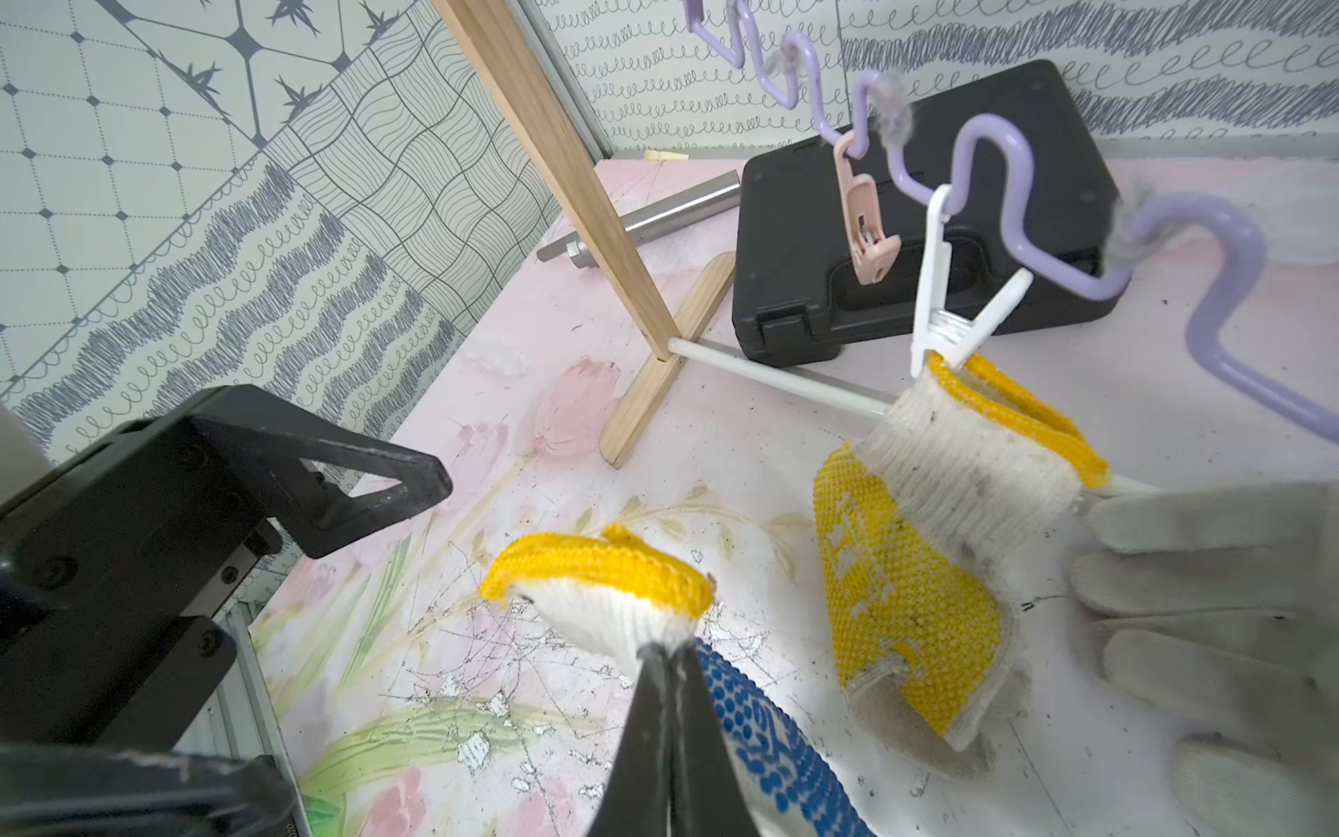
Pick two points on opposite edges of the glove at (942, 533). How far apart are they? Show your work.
Real size ≈ 18.3 cm
Edge pixels: (872, 734), (999, 371)
Size in the image = √((999 − 872)² + (734 − 371)²) = 385 px
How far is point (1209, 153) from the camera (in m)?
0.33
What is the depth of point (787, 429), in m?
0.35
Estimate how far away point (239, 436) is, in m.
0.15
